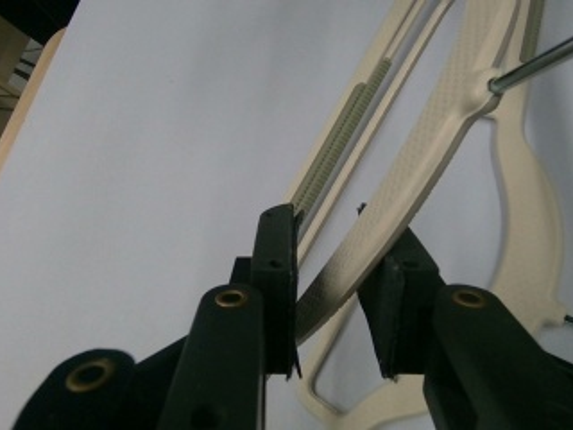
Of pixel (391, 221) and pixel (213, 56), the one farther from the camera is pixel (213, 56).
Along the camera's viewing axis, pixel (478, 27) is 7 cm out.
The nearer to the camera, of pixel (461, 344) and pixel (210, 110), is pixel (461, 344).
Between pixel (253, 94) and pixel (421, 63), the more distant from the lens is pixel (253, 94).
In the real scene, pixel (253, 94) and pixel (478, 27) are separated by 20 cm, point to point.
